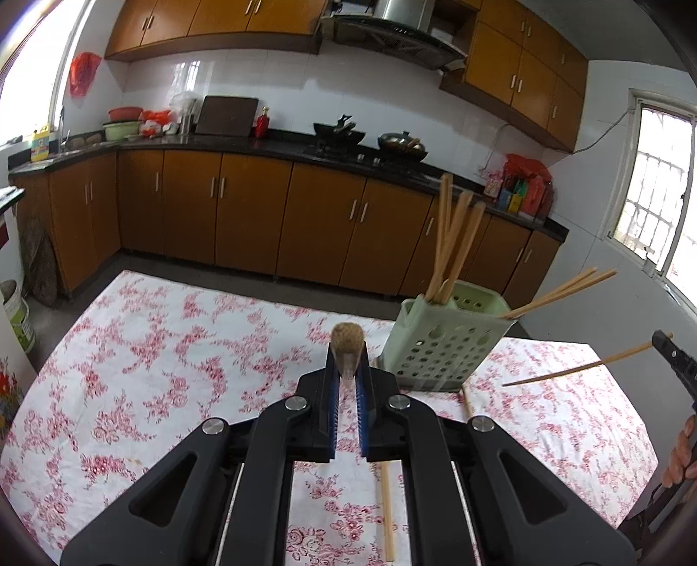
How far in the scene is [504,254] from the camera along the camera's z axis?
1.535 metres

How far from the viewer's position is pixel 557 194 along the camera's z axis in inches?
61.44

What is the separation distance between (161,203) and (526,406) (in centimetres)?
172.9

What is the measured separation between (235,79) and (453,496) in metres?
2.086

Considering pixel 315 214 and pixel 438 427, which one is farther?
pixel 315 214

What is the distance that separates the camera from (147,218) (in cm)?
124.0

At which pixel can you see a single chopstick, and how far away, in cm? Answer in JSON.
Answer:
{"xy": [347, 337], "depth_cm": 10.1}

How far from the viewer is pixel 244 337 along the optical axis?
333 millimetres

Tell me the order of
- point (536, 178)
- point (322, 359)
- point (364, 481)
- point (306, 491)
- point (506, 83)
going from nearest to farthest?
point (306, 491)
point (364, 481)
point (322, 359)
point (506, 83)
point (536, 178)

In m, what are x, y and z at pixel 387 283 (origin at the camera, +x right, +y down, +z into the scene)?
(0.239, 0.003, 1.609)

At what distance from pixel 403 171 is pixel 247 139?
0.961 meters

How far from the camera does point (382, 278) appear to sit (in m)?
1.589

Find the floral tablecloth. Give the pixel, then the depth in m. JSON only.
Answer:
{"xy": [174, 348], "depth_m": 0.281}

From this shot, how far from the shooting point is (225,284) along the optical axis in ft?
4.621

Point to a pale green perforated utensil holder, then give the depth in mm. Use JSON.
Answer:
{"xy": [440, 335], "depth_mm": 278}

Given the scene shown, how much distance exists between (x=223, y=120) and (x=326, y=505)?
6.436 feet

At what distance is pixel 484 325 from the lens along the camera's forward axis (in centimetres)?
27.0

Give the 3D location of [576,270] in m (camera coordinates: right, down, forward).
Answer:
(1.592, -0.090, 1.364)

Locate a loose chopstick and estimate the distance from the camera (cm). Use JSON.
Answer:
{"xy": [386, 510], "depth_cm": 18.3}

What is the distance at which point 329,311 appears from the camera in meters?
1.458

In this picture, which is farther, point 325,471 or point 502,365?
point 502,365
